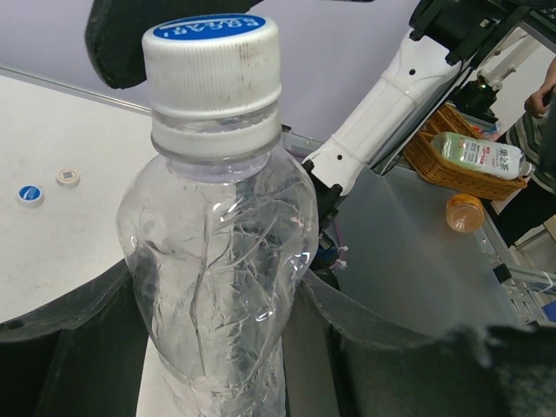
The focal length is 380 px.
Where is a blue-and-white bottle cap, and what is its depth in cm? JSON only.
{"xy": [29, 195], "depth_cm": 48.6}
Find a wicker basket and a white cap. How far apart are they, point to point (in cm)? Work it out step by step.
Wicker basket: at (444, 174), depth: about 83.0 cm
White cap: at (211, 54), depth: about 6.9 cm
Gap across the image: about 48.5 cm
Depth gap = 83.0 - 6.9 = 76.1 cm
Total distance = sqrt(gap across the image^2 + depth gap^2) = sqrt(48.5^2 + 76.1^2) = 90.2 cm
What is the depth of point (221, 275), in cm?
9.5
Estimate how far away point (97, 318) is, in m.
0.082
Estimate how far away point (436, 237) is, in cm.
74.4
